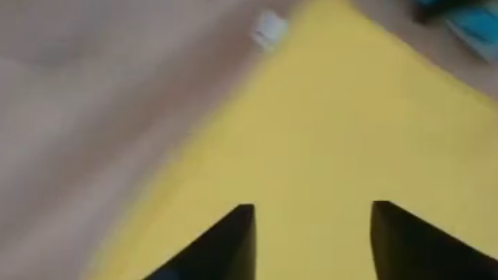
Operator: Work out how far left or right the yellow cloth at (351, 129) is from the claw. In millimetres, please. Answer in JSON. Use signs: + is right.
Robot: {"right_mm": 41}
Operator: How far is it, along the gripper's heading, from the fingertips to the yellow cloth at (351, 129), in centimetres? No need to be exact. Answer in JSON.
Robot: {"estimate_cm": 17}
